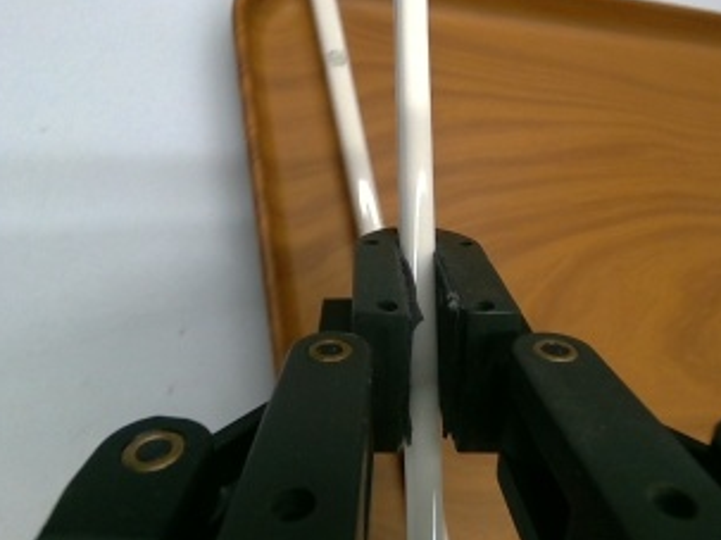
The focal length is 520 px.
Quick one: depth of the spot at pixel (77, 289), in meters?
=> About 0.118 m
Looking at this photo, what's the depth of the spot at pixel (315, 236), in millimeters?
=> About 137 mm
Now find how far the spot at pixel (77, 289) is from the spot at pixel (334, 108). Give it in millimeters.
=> About 83 mm
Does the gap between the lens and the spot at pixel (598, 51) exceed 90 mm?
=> Yes
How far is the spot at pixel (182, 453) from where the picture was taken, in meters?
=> About 0.060 m
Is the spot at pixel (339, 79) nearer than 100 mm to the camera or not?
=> No
